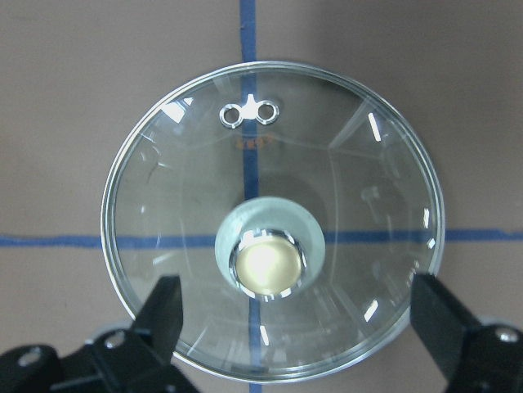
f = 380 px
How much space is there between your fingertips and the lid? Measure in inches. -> 2.1
